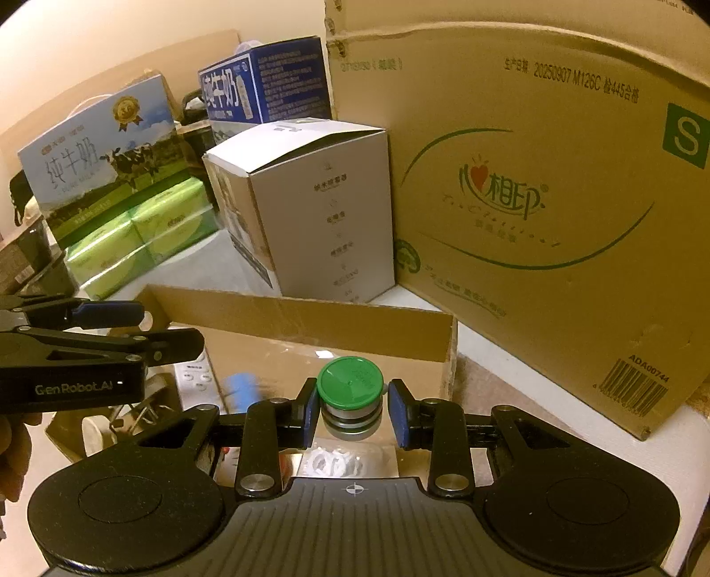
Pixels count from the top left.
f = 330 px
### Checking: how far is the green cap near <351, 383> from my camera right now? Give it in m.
0.132 m

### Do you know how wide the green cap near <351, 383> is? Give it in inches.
1.1 in

